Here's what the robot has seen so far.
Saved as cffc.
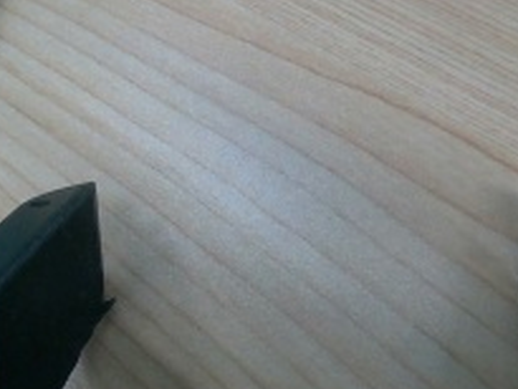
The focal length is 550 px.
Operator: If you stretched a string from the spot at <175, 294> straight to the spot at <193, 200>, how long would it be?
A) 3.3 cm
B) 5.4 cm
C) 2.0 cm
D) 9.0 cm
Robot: C)
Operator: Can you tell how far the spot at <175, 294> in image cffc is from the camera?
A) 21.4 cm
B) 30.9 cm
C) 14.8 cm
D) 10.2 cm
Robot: D)
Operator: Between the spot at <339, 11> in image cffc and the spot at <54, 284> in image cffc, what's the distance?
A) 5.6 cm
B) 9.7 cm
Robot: B)
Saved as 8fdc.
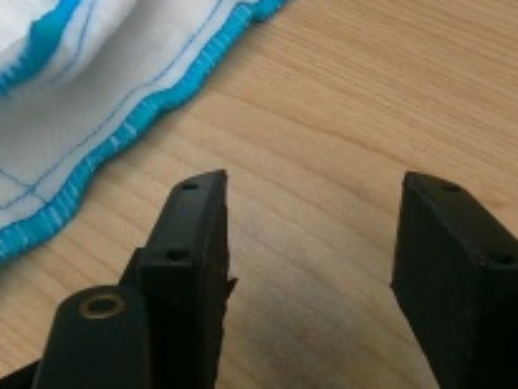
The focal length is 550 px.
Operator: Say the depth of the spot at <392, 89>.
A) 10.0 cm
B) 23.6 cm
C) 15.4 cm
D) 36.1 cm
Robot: C)
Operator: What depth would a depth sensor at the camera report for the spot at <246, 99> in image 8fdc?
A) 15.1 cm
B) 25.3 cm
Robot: A)
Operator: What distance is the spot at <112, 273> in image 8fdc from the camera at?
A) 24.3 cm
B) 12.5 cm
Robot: B)
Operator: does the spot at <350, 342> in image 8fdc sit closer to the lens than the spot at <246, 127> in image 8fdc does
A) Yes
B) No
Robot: A)
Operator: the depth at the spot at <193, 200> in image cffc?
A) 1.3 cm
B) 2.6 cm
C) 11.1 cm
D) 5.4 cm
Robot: C)
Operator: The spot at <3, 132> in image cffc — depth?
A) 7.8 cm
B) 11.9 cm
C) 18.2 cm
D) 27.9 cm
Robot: B)
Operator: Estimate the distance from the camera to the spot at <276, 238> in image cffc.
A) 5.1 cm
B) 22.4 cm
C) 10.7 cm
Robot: C)
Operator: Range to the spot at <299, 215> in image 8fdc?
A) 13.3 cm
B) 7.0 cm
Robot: A)
